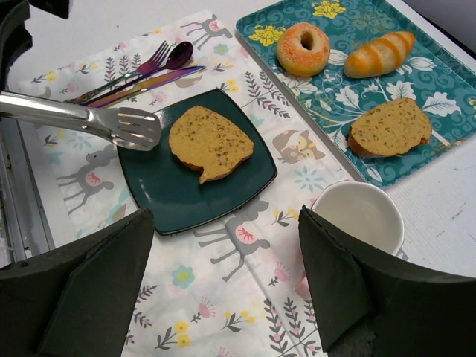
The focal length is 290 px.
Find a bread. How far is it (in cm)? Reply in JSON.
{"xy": [205, 140], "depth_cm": 38.3}
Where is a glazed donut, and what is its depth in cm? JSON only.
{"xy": [303, 50], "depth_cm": 44.3}
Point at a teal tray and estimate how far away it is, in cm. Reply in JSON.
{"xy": [430, 77], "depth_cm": 46.1}
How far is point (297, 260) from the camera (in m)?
0.351
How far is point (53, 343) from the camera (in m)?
0.071
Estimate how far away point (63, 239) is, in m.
0.370
